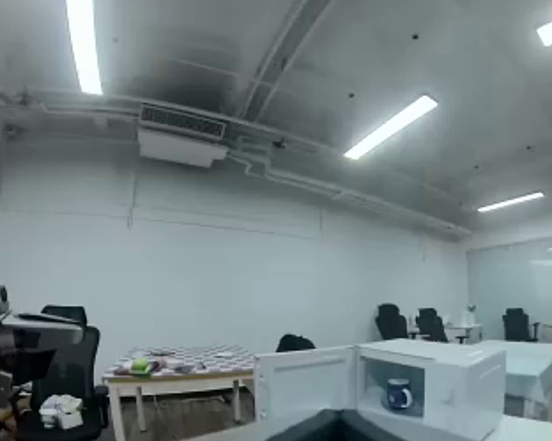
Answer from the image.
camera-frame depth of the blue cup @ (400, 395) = 69 cm
